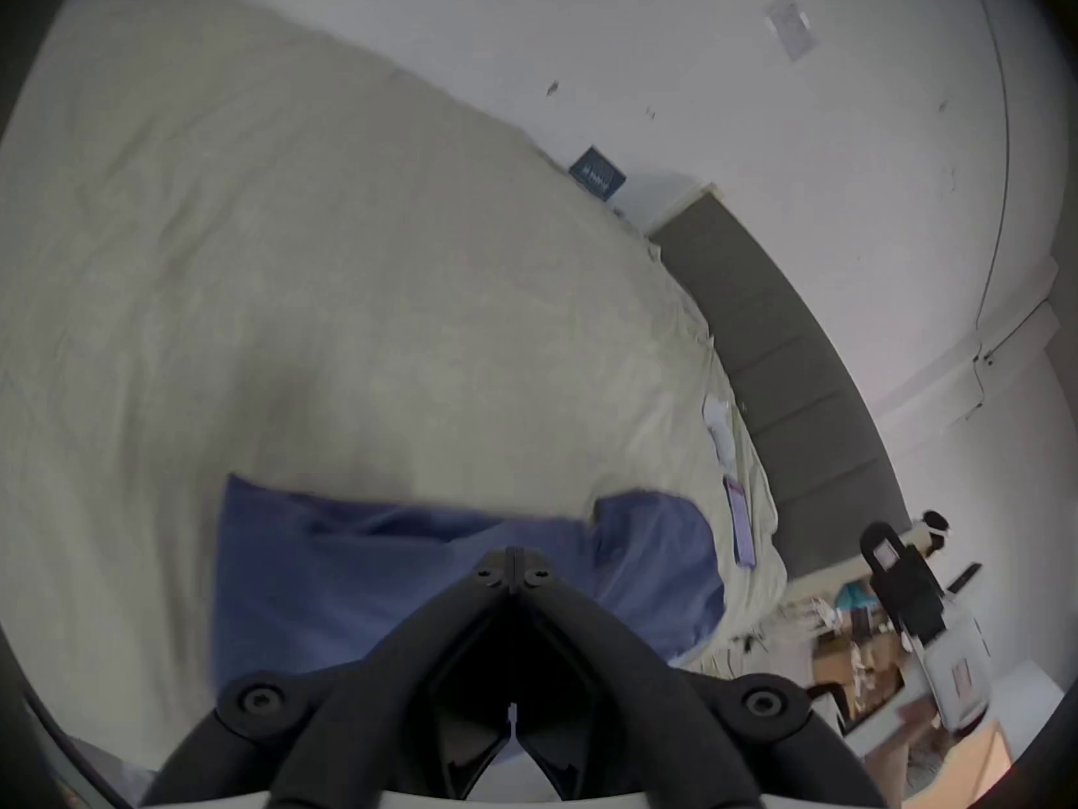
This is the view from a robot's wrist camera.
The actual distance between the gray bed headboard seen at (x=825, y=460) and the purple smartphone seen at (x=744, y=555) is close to 268 millimeters.
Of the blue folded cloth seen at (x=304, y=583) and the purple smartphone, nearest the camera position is the blue folded cloth.
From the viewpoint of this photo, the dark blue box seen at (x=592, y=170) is 1025 millimeters away.
